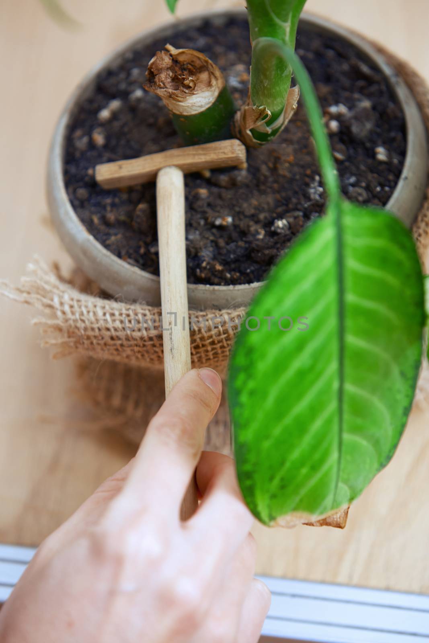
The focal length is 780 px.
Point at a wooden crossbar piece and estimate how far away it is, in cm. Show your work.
Location: (170, 159)
Edges: (95, 177), (244, 150)
Apparent span = √((244 − 95)² + (177 − 150)²) = 151 px
Real span ≈ 7.7 cm
Distance from the camera = focal length × real span ÷ apparent span = 780 × 7.7 ÷ 151 = 39.8 cm
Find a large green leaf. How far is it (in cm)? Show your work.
Location: (327, 364)
Edges: (280, 521), (373, 209)
Apparent span = √((373 − 280)² + (521 − 209)²) = 326 px
Real span ≈ 10.6 cm
Distance from the camera = focal length × real span ÷ apparent span = 780 × 10.6 ÷ 326 = 25.4 cm
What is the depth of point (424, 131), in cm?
40.7
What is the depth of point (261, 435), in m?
0.262
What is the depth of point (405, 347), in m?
0.259
